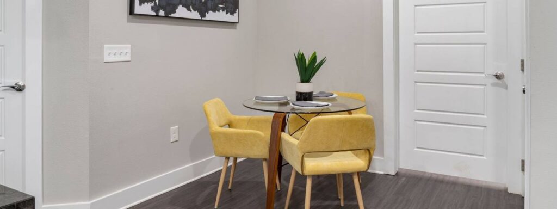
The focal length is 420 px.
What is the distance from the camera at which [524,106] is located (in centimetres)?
292

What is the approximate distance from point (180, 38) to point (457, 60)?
87.6 inches

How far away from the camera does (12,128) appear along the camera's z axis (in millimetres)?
2496

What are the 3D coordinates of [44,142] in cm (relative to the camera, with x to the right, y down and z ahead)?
(-145, 23, 258)

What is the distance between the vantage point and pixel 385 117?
358cm

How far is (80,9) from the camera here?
2.52 metres

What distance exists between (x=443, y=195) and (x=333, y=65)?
1.46 meters

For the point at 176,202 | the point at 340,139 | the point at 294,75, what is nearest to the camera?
the point at 340,139

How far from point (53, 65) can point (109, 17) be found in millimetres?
447

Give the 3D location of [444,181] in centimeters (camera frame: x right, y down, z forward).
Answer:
(135, 62, 337)

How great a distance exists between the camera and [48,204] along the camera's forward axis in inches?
102

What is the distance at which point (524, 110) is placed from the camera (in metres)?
2.94

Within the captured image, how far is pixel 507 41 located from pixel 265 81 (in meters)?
2.16

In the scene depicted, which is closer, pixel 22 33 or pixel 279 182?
pixel 22 33

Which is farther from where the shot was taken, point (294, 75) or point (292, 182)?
point (294, 75)

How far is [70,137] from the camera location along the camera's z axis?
259 cm

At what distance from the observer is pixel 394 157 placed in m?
3.58

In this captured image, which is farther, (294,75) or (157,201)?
(294,75)

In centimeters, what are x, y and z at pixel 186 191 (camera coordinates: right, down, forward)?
(-70, 66, 316)

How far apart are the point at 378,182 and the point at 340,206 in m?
0.67

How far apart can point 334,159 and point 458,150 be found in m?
1.49

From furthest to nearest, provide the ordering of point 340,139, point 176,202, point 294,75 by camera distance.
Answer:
1. point 294,75
2. point 176,202
3. point 340,139

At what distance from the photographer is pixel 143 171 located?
3012mm
